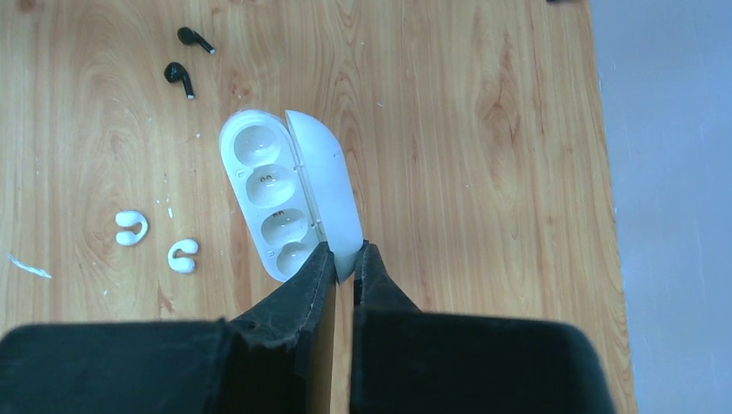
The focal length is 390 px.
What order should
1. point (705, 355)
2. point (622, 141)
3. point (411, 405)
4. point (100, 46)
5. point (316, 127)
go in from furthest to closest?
point (622, 141), point (705, 355), point (100, 46), point (316, 127), point (411, 405)

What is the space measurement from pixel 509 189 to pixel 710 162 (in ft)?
0.610

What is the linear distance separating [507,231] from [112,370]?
0.431 meters

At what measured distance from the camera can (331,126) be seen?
1.215ft

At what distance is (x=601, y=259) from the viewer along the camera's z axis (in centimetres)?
46.2

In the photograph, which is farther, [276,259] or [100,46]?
[100,46]

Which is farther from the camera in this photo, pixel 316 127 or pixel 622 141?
pixel 622 141

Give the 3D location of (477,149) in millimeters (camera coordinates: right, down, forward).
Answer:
(120, -62, 420)

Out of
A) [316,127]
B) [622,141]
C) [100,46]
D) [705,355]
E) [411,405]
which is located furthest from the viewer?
[622,141]

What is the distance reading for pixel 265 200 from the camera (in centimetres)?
13.2

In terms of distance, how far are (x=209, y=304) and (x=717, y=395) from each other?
0.494 m

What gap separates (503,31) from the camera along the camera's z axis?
44.4 cm

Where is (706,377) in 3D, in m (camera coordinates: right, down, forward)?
(0.343, 0.172, 0.394)

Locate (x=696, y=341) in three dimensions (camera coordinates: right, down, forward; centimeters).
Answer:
(33.9, 13.8, 40.0)

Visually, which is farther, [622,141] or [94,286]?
[622,141]

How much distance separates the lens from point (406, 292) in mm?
382

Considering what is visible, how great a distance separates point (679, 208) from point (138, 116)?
533 mm

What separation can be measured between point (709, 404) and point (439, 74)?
433 millimetres

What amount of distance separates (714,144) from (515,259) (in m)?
0.215

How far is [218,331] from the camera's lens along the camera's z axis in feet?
0.115

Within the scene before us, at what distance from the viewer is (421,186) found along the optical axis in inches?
15.58

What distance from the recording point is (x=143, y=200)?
314 millimetres

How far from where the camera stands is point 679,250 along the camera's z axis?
0.410 metres
